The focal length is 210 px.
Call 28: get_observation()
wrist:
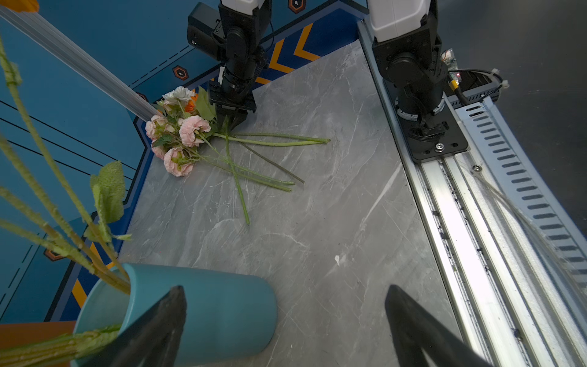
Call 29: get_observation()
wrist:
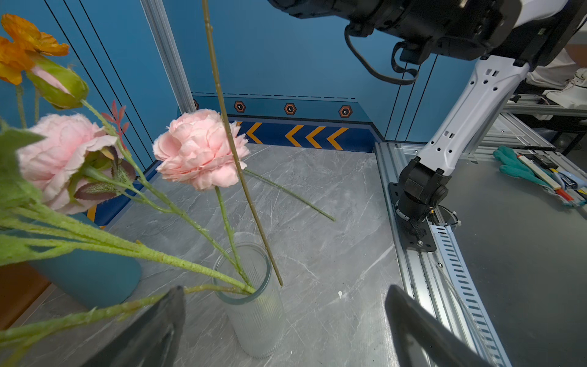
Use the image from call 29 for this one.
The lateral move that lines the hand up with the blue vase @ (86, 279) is 32.5 centimetres left.
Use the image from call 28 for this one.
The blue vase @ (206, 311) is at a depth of 20.2 centimetres.
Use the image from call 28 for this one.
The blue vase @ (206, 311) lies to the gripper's left.
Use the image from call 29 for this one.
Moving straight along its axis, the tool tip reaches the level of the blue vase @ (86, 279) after 17.5 centimetres.
